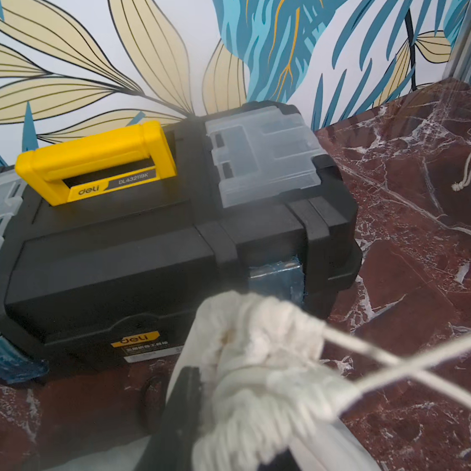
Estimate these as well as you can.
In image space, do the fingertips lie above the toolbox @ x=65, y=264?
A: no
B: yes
A
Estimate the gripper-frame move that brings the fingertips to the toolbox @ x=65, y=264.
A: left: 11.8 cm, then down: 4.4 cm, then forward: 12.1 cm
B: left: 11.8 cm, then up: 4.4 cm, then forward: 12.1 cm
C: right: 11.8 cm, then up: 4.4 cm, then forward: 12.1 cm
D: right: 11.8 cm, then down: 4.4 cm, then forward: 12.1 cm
A
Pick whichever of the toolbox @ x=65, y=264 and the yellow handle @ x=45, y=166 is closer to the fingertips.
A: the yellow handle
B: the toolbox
B
